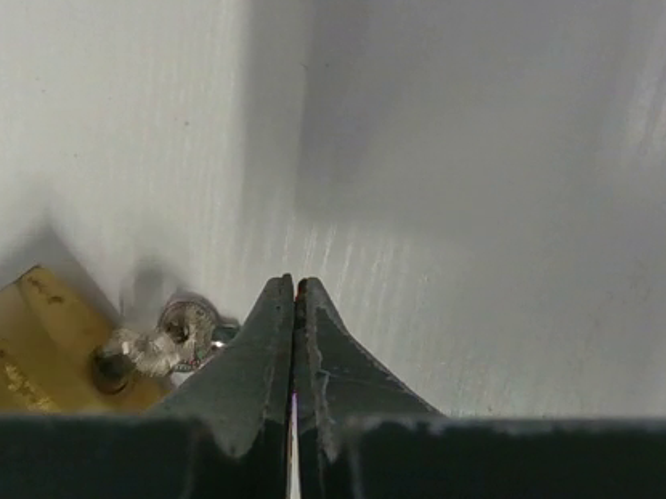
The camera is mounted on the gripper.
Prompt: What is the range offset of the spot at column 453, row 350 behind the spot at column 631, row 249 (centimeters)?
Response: 2.5 cm

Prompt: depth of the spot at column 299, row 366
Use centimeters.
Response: 9.8 cm

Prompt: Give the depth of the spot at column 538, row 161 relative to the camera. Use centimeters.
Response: 14.7 cm

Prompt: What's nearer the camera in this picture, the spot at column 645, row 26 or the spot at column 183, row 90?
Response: The spot at column 645, row 26

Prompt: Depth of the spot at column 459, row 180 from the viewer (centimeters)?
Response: 15.4 cm

